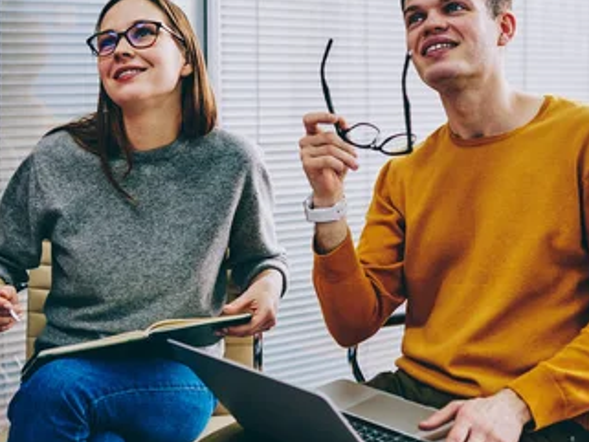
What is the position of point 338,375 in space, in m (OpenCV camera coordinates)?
(0.16, 0.56, 3.48)

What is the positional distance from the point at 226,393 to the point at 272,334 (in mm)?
1662

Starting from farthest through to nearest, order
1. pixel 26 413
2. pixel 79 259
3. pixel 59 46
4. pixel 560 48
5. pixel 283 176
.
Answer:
pixel 560 48 → pixel 283 176 → pixel 59 46 → pixel 79 259 → pixel 26 413

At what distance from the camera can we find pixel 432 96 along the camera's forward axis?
12.0 feet

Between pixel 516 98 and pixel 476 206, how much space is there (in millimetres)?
231

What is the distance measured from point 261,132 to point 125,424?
1.60 metres

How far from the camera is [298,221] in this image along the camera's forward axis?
10.8 feet

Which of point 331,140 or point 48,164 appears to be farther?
point 48,164

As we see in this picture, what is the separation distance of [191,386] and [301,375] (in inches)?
59.9

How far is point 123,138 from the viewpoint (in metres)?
2.08

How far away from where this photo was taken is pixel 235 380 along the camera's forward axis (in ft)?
4.77

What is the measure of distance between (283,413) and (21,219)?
924 millimetres

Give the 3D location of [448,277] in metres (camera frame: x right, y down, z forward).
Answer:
(0.29, 0.11, 1.82)

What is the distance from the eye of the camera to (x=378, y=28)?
351 centimetres

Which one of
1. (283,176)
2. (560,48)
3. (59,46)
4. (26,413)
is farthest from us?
(560,48)

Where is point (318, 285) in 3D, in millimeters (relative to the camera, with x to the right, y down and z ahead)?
(46, 125, 1861)

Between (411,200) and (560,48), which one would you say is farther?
(560,48)

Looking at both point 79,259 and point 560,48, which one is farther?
point 560,48

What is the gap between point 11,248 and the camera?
6.78 ft

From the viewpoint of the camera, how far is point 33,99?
8.85 ft

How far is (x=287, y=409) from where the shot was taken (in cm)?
141

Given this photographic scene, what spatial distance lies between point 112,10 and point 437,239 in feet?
3.00

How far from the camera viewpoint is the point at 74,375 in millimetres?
1685
